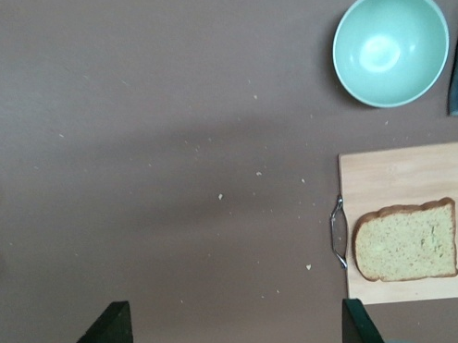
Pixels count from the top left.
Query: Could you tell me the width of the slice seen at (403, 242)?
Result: 14 cm
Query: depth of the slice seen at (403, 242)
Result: 50 cm
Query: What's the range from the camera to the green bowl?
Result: 45 cm
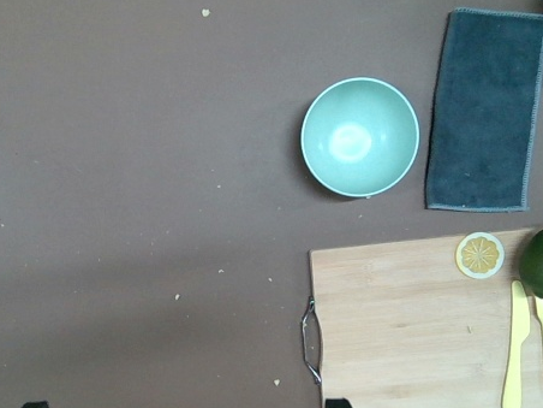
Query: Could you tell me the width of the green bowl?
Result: 13 cm
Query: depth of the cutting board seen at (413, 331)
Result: 59 cm
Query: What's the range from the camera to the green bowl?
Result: 57 cm
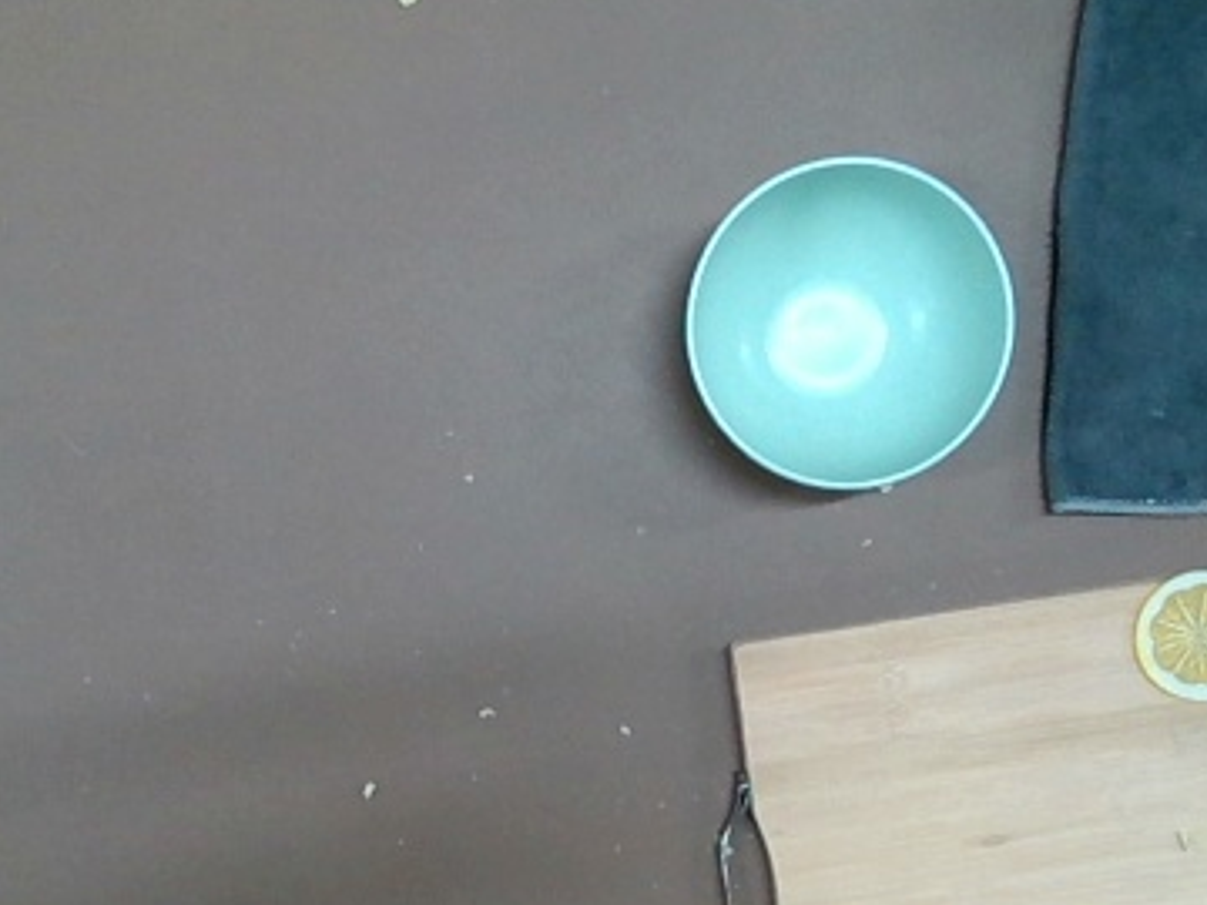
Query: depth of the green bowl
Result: 56 cm
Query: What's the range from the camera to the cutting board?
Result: 59 cm
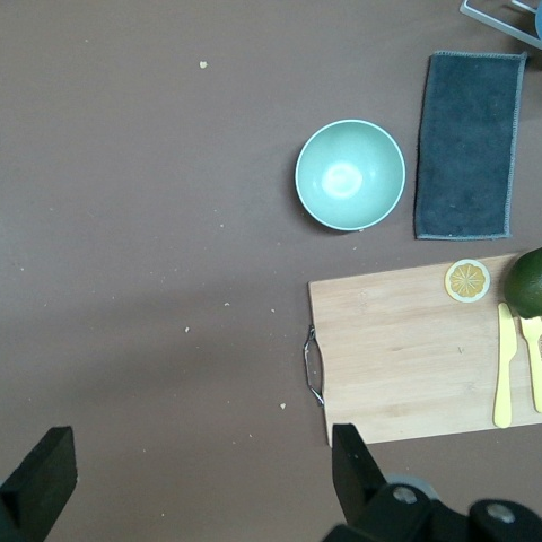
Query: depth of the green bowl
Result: 57 cm
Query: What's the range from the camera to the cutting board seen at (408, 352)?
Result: 59 cm
